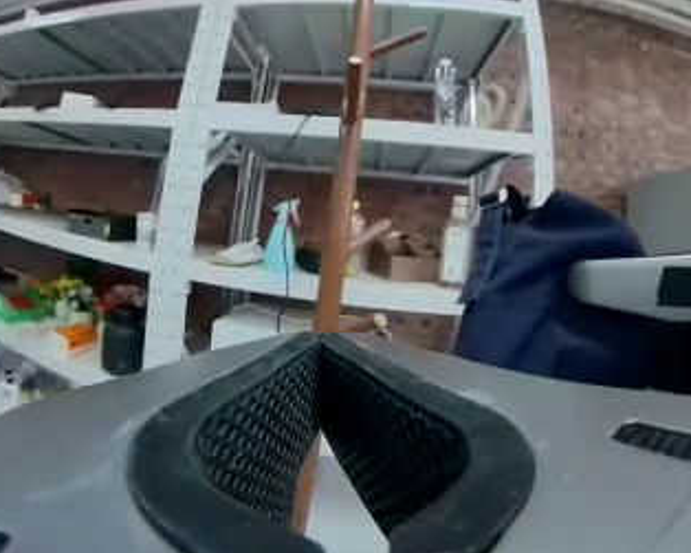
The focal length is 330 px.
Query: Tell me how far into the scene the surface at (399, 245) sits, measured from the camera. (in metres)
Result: Roughly 1.036 m.
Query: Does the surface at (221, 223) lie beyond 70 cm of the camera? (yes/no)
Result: Yes
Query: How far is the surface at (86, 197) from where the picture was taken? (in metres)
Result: It's about 1.501 m away.
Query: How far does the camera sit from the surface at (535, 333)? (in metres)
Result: Around 0.197 m.
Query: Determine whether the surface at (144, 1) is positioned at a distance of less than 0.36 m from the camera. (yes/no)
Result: No
